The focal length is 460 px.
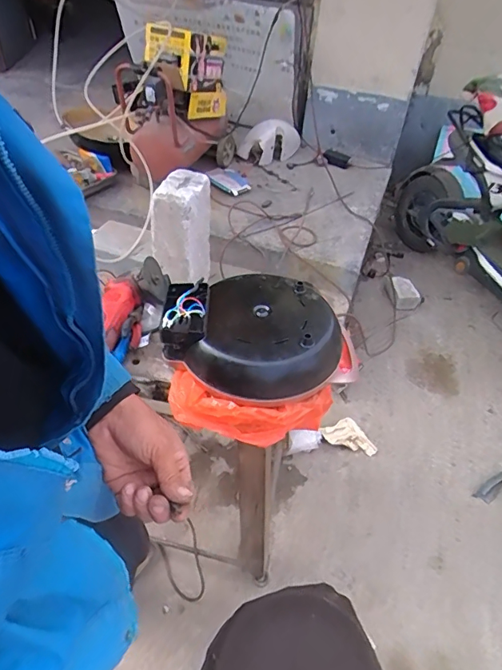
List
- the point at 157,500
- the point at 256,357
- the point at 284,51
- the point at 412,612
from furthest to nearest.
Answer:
the point at 284,51 → the point at 412,612 → the point at 256,357 → the point at 157,500

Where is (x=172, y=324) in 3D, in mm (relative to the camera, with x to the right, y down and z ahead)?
(-145, -20, 850)

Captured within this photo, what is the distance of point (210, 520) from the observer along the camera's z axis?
1414 millimetres

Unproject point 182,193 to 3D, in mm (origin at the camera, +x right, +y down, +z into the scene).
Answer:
(-218, -453, 1473)

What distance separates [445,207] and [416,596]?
186.2cm

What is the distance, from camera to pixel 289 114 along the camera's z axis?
256.9 cm

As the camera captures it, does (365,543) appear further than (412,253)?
No

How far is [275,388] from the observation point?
2.723 feet

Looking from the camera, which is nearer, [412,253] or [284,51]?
[284,51]

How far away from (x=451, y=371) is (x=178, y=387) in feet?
4.91

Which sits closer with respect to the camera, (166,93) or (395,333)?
(166,93)

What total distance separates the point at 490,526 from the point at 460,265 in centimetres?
139.9

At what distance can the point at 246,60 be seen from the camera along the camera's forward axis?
8.056ft

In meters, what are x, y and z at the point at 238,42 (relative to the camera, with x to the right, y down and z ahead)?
(-0.065, -1.538, 2.426)

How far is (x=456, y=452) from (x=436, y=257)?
4.218 feet

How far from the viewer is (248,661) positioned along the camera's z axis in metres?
0.80

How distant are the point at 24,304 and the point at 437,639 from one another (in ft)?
4.81

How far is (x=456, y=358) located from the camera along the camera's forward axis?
83.62 inches

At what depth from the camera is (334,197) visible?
220.1 centimetres

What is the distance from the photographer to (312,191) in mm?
2239

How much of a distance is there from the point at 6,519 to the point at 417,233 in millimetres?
2803

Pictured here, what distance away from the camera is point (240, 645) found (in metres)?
0.81

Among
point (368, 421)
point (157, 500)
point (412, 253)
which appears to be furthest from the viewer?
point (412, 253)
